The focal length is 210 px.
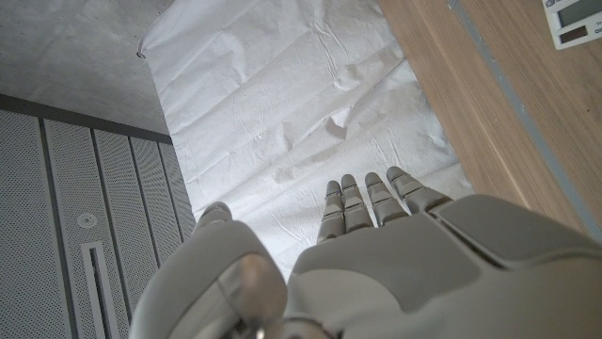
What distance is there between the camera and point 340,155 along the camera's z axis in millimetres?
630

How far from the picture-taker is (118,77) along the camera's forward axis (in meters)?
1.103

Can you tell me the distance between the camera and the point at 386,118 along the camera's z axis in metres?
0.597

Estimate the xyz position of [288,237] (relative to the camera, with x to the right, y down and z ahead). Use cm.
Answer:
(-4.4, 17.0, 66.6)

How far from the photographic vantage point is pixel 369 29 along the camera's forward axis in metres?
0.623

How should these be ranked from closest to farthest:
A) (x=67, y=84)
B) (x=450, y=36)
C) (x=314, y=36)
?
1. (x=450, y=36)
2. (x=314, y=36)
3. (x=67, y=84)

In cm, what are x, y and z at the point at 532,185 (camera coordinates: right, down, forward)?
(34.9, 0.8, 31.5)

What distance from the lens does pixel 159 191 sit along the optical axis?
1448 mm

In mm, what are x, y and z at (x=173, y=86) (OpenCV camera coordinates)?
(-544, -364, 882)

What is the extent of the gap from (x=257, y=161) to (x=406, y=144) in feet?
1.572

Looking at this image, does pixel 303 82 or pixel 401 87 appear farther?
pixel 303 82

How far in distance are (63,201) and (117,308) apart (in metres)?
0.550

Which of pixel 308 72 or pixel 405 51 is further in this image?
pixel 308 72

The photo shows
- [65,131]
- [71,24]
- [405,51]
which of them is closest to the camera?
[405,51]

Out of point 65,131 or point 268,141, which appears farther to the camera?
point 65,131

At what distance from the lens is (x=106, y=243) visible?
3.607 ft

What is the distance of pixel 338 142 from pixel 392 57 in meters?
0.266

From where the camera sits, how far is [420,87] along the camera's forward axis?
1.869 feet

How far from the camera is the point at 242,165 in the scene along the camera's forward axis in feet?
2.467

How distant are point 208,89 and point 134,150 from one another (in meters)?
0.968

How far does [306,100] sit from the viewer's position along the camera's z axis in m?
0.690

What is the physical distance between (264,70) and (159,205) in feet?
3.914

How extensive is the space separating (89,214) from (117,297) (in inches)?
16.38
